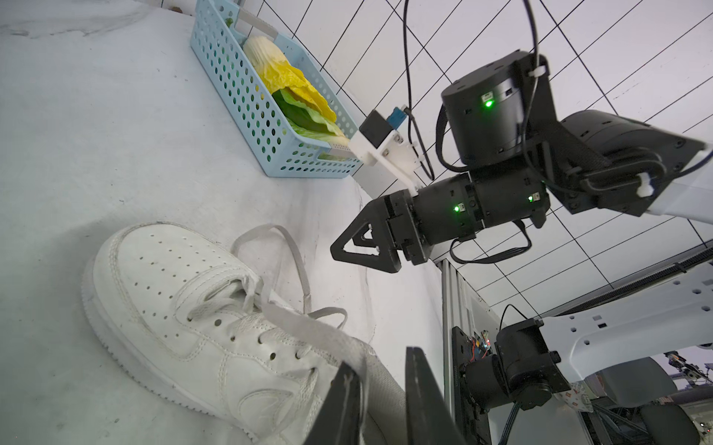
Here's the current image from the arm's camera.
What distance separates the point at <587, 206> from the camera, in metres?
approx. 0.188 m
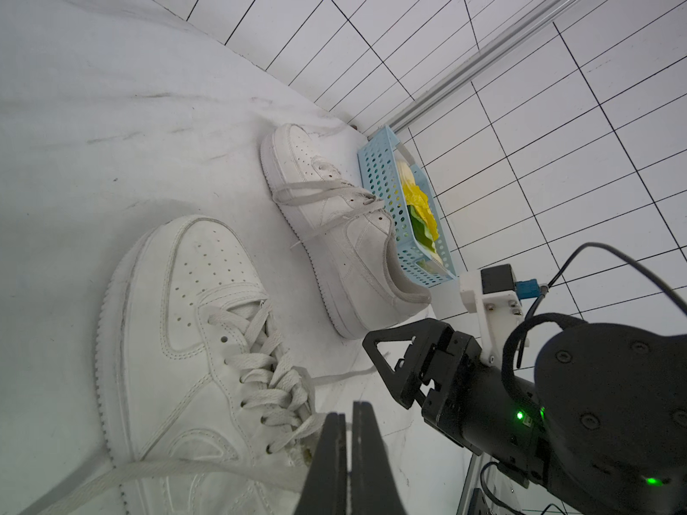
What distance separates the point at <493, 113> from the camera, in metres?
approx. 0.637 m
